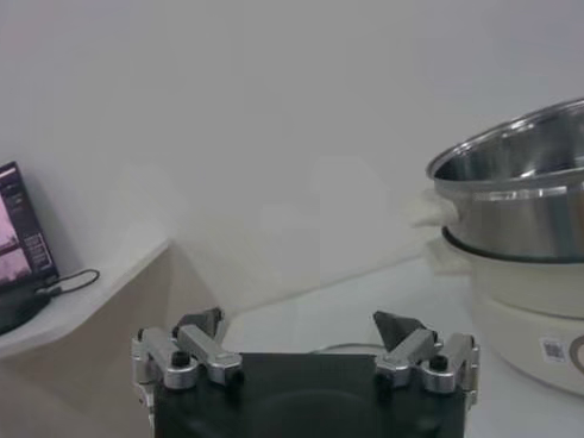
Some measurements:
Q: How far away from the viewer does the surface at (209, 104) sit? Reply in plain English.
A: Roughly 75.2 cm.
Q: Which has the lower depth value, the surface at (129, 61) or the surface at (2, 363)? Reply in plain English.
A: Pretty sure it's the surface at (129, 61).
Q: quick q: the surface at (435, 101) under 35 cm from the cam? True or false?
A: False
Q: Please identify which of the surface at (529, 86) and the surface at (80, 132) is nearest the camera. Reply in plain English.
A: The surface at (529, 86) is closer to the camera.
